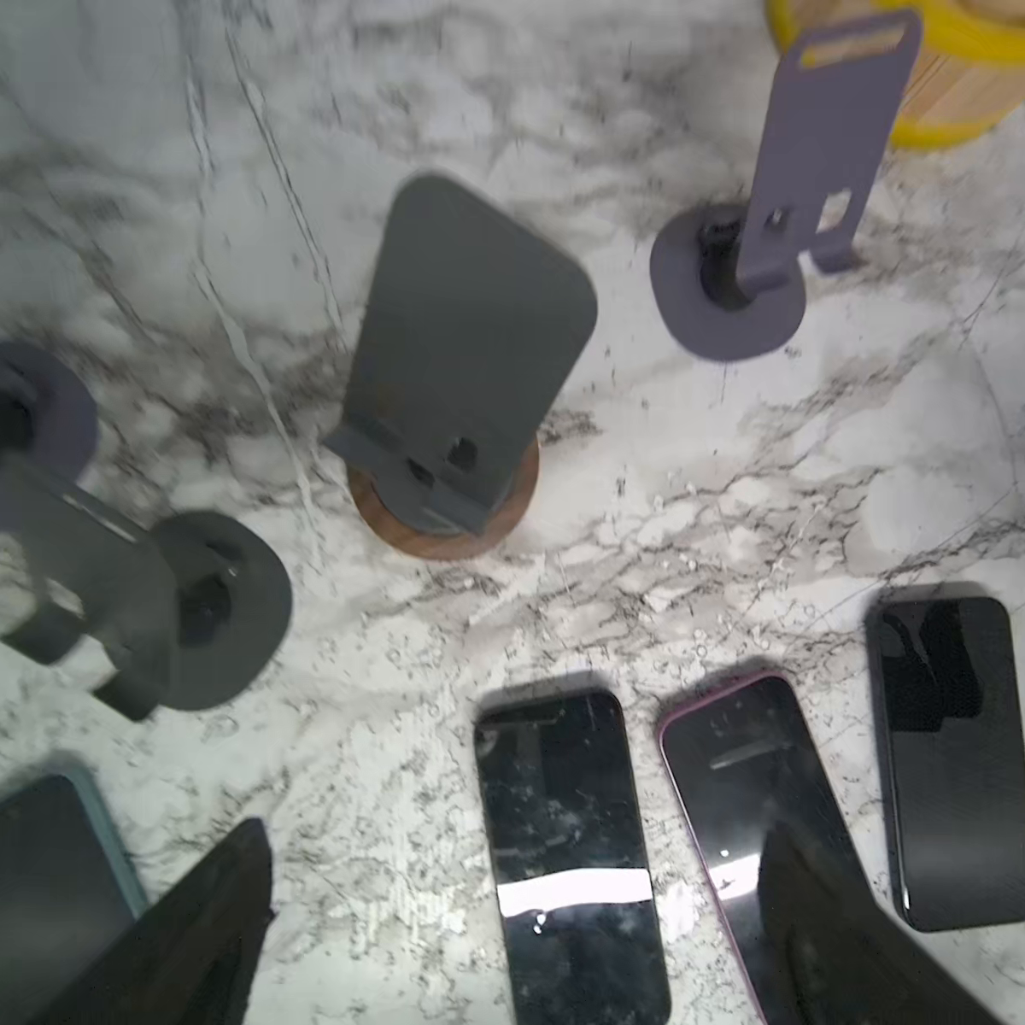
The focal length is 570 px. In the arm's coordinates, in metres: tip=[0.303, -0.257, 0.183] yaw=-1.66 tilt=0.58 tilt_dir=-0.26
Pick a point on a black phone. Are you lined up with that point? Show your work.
Black phone: pixel (556, 773)
Where the gripper would land: (462, 676)
Offset right in the picture ≈ 0.043 m
Offset up in the picture ≈ -0.040 m
Picture right, in the arm's axes = (cos(yaw), sin(yaw)) = (cos(-1.66), sin(-1.66)) = (-0.089, -0.996)
Picture up, in the arm's axes = (-sin(yaw), cos(yaw)) = (0.996, -0.089)
Move = offset right * picture right + offset up * picture up = 0.043 * (-0.089, -0.996) + (-0.040) * (0.996, -0.089) = (-0.044, -0.039) m
Goal = tip + move = (0.303, -0.257) + (-0.044, -0.039) = (0.259, -0.296) m
Distance to move = sqrt((-0.044)^2 + (-0.039)^2) = 0.059 m
Lined up (within 0.02 m)? 0.059 >= 0.02, so no
